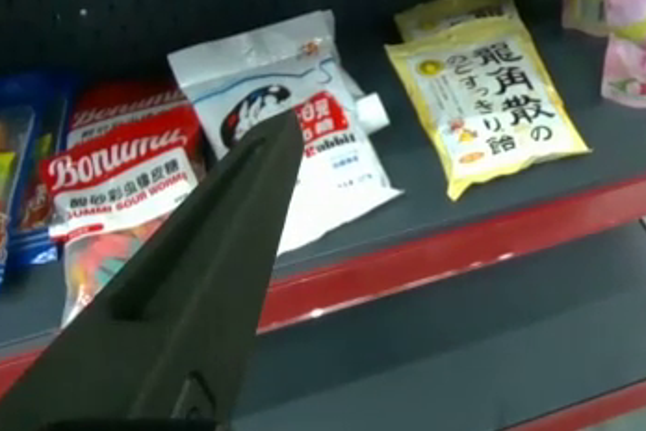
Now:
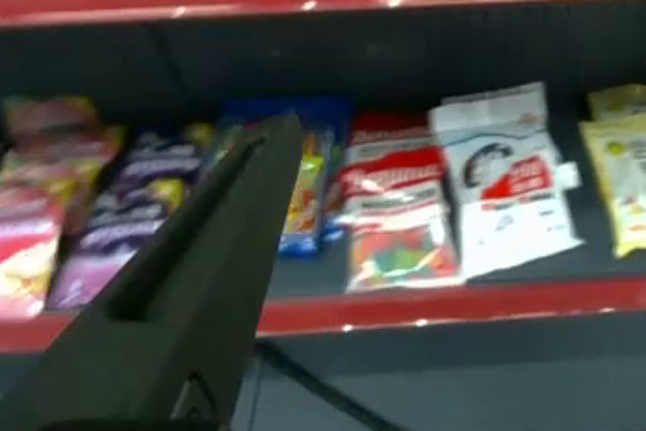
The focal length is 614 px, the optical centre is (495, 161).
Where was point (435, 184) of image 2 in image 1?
[178, 154]
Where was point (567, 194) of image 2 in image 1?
[371, 136]
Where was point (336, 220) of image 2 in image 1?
[45, 233]
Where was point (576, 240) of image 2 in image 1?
[390, 191]
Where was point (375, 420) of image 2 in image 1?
out of view
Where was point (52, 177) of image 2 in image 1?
out of view
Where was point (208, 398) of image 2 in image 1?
on the gripper
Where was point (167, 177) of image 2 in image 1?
out of view
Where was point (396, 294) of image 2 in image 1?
hidden
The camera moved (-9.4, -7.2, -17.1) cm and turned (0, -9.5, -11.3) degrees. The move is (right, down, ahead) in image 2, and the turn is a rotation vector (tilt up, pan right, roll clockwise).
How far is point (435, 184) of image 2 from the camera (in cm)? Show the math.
Same point in image 1: (178, 154)
Lens distortion: small
With the camera's turn undone = (178, 154) rotated by (0, 9.5, 11.3) degrees = (304, 106)
Shift in x = 304 - 435 = -131 px
Pixels from centre = 304 - 495 = -191 px
Depth = (focal length × move right - pixels from centre × move ahead) / shift = (614 × (-9.4) - (-191) × (-17.1)) / (-131) = (-5771.6 - 3266.1) / (-131) = -9037.7 / (-131) = 69.0 cm
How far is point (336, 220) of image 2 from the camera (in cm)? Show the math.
Same point in image 1: (45, 233)
Lens distortion: small
With the camera's turn undone = (45, 233) rotated by (0, 9.5, 11.3) degrees = (181, 155)
Shift in x = 181 - 336 = -155 px
Pixels from centre = 181 - 495 = -314 px
Depth = (focal length × move right - pixels from centre × move ahead) / shift = (614 × (-9.4) - (-314) × (-17.1)) / (-155) = (-5771.6 - 5369.4) / (-155) = -11141 / (-155) = 71.9 cm
